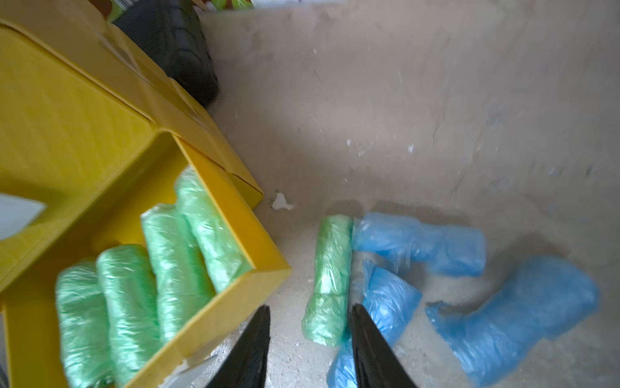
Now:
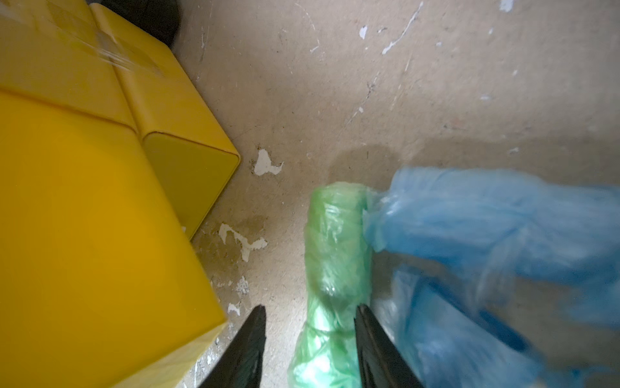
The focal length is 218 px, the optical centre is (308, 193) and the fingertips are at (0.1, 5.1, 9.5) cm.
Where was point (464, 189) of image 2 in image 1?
[393, 221]
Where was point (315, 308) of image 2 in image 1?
[321, 282]
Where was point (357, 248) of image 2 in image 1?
[346, 247]
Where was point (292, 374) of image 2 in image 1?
[304, 324]
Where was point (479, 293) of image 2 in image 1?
[398, 265]
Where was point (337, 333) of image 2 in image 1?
[333, 294]
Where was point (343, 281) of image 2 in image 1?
[338, 265]
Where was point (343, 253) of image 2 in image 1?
[339, 250]
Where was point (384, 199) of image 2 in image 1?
[362, 222]
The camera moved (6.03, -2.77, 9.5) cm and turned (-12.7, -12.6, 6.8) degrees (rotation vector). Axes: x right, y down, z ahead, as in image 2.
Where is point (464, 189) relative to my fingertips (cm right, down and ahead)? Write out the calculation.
Same point in image 1: (393, 221)
Lens distortion: small, but non-square pixels can throw off triangulation
Estimated depth ~ 8.0 cm
Right of the camera = (x - centre x) * depth / focal length = (464 - 308) * 8.0 / 218 = 5.7 cm
Down from the camera = (y - centre y) * depth / focal length = (189 - 193) * 8.0 / 218 = -0.1 cm
Offset = (right, down, depth) - fingertips = (5.7, -0.1, 8.0) - (0.1, 5.1, 9.5) = (5.6, -5.2, -1.5) cm
Between the fingers? no
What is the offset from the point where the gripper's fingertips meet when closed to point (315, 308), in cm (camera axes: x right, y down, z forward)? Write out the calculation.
Same point in image 1: (321, 282)
Lens distortion: small
With the camera's turn undone = (321, 282) rotated by (12.7, 12.6, -6.8) degrees = (376, 227)
Parallax in y = 227 - 308 = -81 px
Pixels from centre = 227 - 193 = 34 px
Depth = (focal length * move down - pixels from centre * move ahead) / parallax = (218 * (-2.77) - 34 * 9.5) / (-81) = (-603.86 - 323) / (-81) = -926.86 / (-81) = 11.4 cm
Right of the camera ~ 0.3 cm
Down from the camera ~ 5.7 cm
Offset = (right, down, depth) - fingertips = (0.3, 5.7, 11.4) - (0.1, 5.1, 9.5) = (0.2, 0.6, 1.9) cm
Between the fingers? maybe
